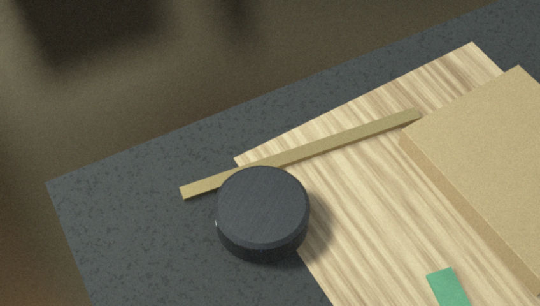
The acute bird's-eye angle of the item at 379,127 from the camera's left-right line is 22 degrees.
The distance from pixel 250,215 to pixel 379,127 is 7 inches.
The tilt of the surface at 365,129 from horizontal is 0 degrees.
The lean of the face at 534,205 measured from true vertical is 90 degrees.
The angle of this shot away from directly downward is 34 degrees.
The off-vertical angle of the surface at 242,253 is 0 degrees.
